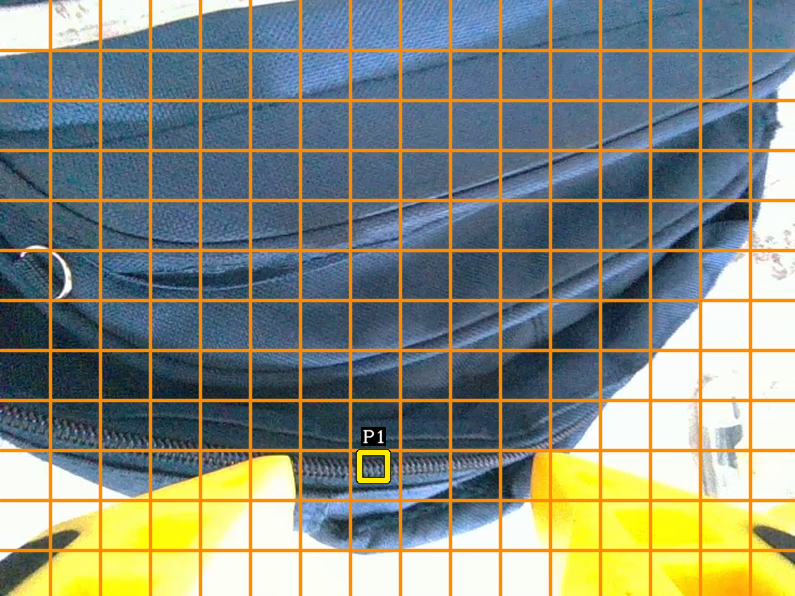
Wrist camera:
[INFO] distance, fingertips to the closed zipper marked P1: 0.03m
